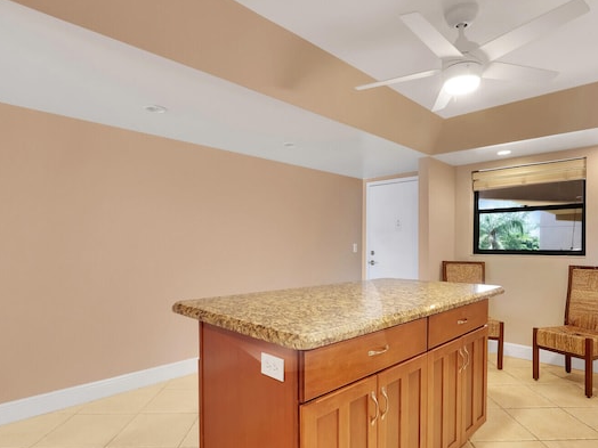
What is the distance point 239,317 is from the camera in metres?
1.36

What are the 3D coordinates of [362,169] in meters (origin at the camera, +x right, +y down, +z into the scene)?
(0.79, -0.67, 4.46)

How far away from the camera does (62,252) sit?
9.11ft

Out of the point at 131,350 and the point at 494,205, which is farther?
the point at 494,205

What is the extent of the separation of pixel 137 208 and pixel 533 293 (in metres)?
3.82

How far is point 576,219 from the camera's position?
11.0ft

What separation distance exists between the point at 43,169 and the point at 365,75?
2.38 meters

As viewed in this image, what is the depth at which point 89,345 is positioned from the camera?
2.88 meters

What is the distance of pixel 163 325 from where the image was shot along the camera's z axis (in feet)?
10.8

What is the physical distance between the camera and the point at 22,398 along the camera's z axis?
2599 mm

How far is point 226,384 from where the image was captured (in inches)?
56.8

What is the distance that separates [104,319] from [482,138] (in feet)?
11.7

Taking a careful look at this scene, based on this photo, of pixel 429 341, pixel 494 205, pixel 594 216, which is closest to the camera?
pixel 429 341

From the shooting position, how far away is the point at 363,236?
5.10 metres

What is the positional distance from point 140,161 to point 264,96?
4.83 ft

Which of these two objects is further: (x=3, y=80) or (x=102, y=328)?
(x=102, y=328)

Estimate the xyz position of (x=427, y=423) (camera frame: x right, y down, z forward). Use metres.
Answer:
(0.59, 0.91, 1.65)

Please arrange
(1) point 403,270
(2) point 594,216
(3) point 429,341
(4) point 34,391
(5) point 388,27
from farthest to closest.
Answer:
1. (1) point 403,270
2. (2) point 594,216
3. (4) point 34,391
4. (5) point 388,27
5. (3) point 429,341

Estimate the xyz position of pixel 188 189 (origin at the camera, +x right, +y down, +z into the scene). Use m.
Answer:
(-1.00, -0.32, 3.44)

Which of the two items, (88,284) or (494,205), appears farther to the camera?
(494,205)

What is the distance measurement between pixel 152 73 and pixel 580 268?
3.73 m

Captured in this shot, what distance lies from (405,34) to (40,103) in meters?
2.39

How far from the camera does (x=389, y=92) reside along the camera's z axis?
288 cm
